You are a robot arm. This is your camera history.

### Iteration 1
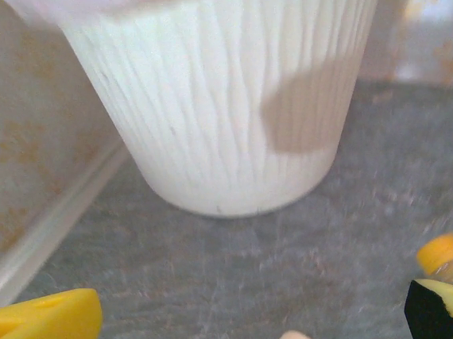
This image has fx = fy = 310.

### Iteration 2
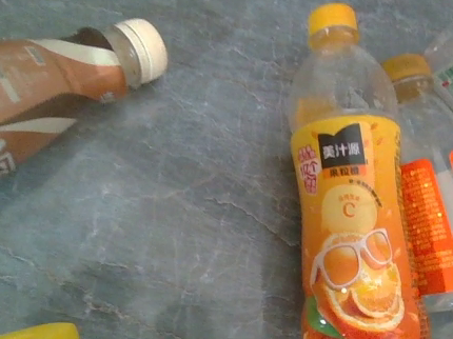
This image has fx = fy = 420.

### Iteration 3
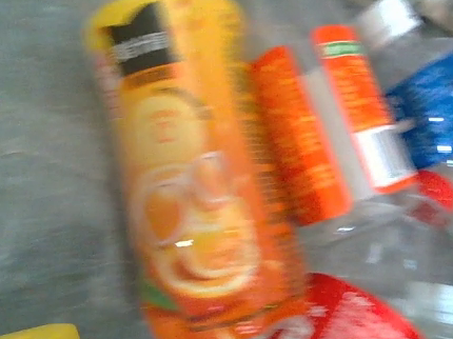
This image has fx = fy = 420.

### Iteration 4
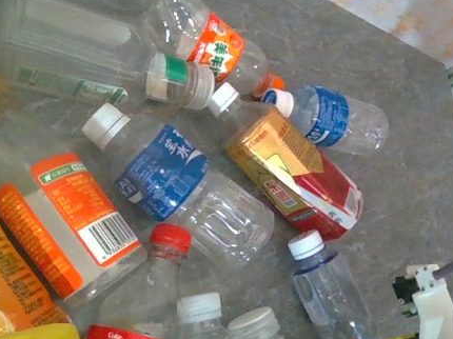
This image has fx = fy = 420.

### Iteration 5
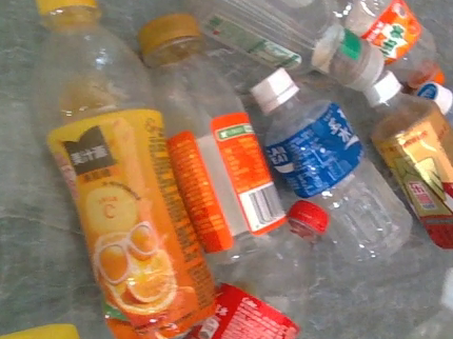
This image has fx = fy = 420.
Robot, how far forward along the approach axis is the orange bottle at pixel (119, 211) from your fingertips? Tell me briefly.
11.5 centimeters more.

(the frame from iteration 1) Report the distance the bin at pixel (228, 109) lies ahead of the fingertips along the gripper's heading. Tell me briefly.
Approximately 12.1 centimeters.

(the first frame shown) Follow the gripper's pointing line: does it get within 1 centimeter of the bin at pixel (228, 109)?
No.

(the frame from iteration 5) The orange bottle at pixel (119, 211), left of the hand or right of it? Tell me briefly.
Confirmed: left.

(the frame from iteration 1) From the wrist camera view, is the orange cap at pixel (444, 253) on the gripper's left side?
No.

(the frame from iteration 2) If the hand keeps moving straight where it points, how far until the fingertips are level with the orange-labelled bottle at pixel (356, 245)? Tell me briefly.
Around 9.7 centimeters to go.

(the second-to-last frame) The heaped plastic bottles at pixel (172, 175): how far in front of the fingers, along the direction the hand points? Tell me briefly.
Roughly 19.9 centimeters.

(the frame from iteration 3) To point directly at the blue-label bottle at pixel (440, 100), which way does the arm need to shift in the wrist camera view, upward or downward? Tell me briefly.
Up in the wrist-cam view.

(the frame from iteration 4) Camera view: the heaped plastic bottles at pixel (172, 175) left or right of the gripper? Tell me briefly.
Looks like left.

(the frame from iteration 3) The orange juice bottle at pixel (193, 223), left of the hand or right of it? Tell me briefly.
It's left for the orange juice bottle at pixel (193, 223).

